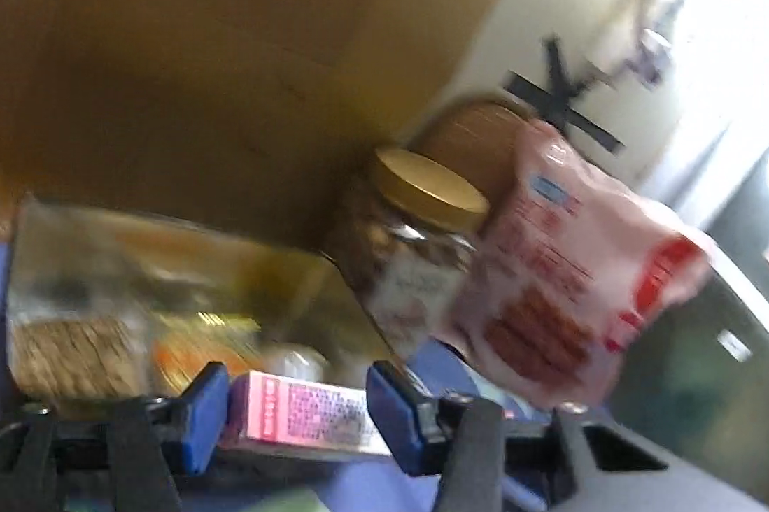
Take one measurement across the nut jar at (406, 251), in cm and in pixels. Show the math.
Physical size ≈ 10.6 cm
Opposite edges: (341, 211), (460, 285)
Size in pixels = √((460 − 341)² + (285 − 211)²) = 140 px
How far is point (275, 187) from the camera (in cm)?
39.4
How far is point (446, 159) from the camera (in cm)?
42.8
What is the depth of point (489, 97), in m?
0.415
